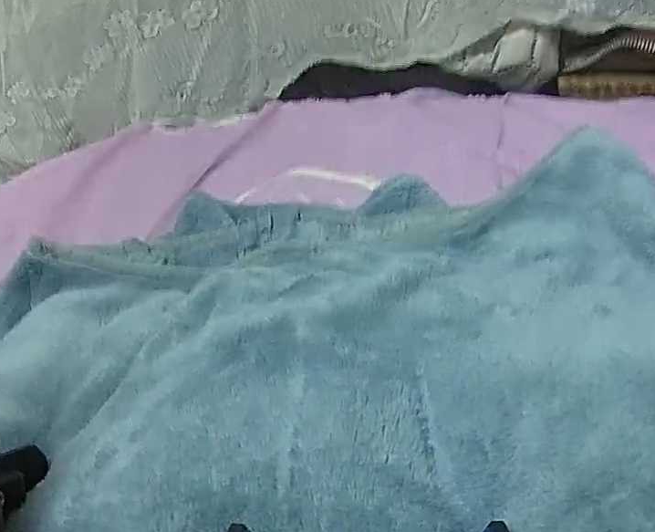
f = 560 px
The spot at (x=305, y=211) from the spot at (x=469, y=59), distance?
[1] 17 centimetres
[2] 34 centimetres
2
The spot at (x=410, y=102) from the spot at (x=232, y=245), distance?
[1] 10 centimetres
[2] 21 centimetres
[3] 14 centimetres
2
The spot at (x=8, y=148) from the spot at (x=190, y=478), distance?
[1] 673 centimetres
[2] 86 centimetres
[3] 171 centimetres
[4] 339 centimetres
2
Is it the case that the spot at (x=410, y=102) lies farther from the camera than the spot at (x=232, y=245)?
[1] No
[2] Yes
2
